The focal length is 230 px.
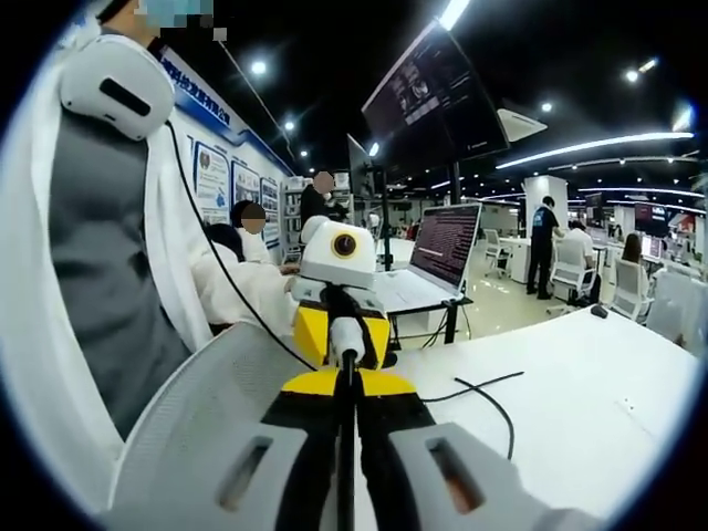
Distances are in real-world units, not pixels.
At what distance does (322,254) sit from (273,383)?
18.3 centimetres

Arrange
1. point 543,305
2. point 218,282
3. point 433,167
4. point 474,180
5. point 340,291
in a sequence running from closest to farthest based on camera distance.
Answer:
point 340,291, point 218,282, point 433,167, point 543,305, point 474,180

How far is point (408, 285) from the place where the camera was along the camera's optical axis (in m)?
0.683

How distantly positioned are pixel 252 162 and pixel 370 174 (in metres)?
2.208

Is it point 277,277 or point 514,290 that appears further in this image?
point 514,290

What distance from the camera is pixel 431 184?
4240 mm

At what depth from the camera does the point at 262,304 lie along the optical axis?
296mm

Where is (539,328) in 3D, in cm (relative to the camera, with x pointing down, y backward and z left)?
(20.8, -59.1, -63.5)

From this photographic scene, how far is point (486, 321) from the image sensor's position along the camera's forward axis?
2232mm

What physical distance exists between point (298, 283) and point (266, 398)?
0.508 ft

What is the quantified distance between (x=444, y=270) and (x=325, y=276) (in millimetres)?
487

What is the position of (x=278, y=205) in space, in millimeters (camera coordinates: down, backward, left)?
(-1144, -4045, 1389)

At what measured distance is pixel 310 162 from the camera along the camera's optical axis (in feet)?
14.756

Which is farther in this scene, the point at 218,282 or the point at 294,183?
the point at 294,183

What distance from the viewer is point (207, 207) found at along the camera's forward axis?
187.8cm

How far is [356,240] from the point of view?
0.229m

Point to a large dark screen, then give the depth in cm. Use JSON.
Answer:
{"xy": [431, 93], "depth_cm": 44.7}

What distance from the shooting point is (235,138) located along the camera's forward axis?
2282mm
